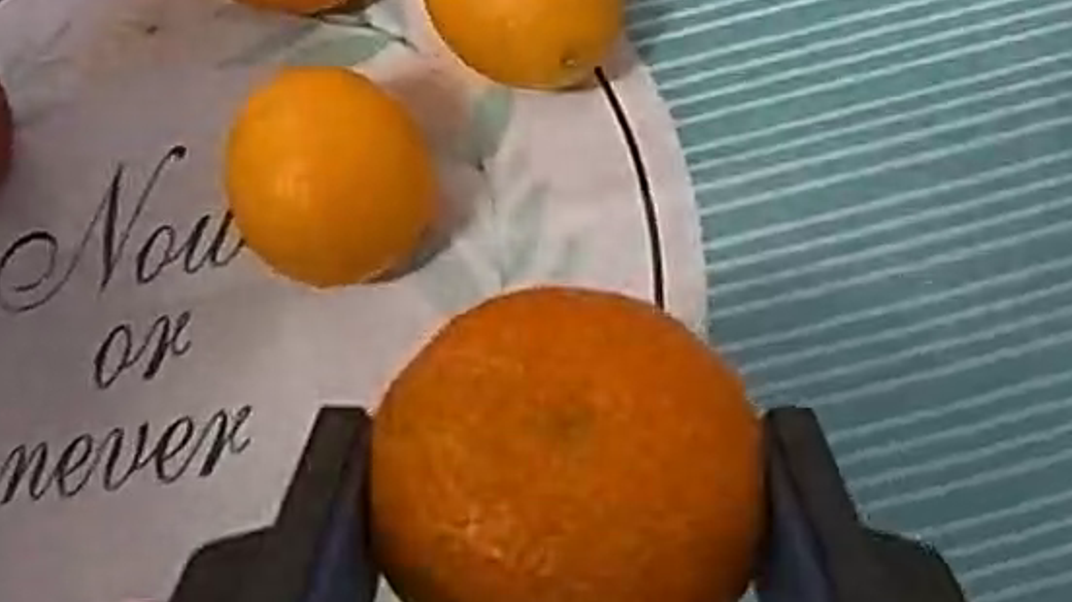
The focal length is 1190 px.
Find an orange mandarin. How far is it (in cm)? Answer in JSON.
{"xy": [571, 488], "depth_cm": 9.5}
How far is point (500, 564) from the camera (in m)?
0.095
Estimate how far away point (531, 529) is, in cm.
9.5
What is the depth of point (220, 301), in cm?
19.5
